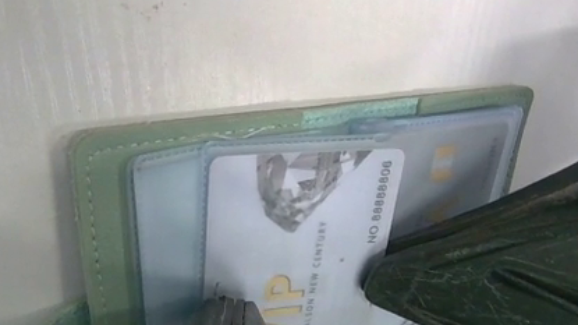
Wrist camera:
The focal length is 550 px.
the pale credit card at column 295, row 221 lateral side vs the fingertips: Right.
